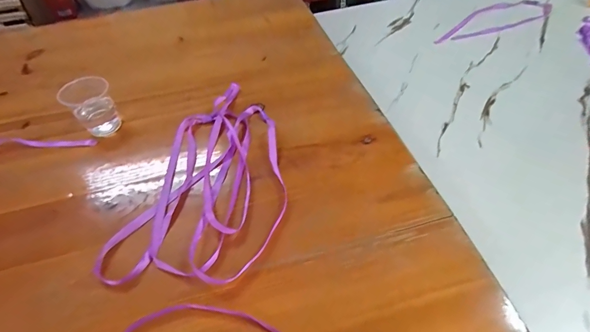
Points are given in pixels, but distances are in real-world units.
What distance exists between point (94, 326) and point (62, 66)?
599mm

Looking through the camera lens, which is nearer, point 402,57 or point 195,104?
point 195,104

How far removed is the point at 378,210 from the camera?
1.235 feet

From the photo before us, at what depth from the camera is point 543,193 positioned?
437mm

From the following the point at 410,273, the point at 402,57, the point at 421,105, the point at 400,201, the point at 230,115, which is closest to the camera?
the point at 410,273

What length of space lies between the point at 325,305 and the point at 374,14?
2.186 ft

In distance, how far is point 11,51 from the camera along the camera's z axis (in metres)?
0.728

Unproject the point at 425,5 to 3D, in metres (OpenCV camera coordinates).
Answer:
(0.309, -0.379, 0.770)

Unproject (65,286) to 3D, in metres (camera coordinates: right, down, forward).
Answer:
(-0.238, 0.125, 0.337)

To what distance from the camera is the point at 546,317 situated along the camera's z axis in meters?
0.344

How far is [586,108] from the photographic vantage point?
539 mm

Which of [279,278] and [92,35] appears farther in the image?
[92,35]

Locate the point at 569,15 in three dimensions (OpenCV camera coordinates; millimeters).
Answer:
(606, -333, 718)

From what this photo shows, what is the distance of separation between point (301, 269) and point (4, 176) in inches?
16.69

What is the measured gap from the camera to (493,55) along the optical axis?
639mm

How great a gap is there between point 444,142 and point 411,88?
0.135 metres

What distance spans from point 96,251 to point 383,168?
0.348 m

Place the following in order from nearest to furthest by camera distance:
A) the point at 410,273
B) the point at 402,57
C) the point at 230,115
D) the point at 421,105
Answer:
the point at 410,273 < the point at 230,115 < the point at 421,105 < the point at 402,57

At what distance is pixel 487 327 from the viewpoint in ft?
0.980

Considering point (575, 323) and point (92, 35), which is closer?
point (575, 323)

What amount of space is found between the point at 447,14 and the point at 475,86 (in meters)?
0.259

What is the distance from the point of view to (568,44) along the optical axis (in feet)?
2.149

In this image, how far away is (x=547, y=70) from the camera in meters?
0.604
